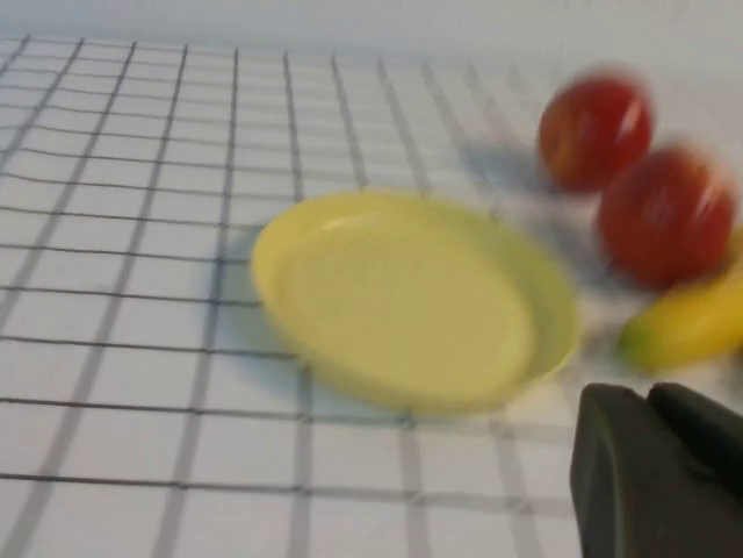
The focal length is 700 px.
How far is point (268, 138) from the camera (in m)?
0.53
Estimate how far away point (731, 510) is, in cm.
7.7
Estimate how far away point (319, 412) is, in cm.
31.0
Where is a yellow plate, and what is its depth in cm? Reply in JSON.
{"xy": [412, 297], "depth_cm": 37.6}
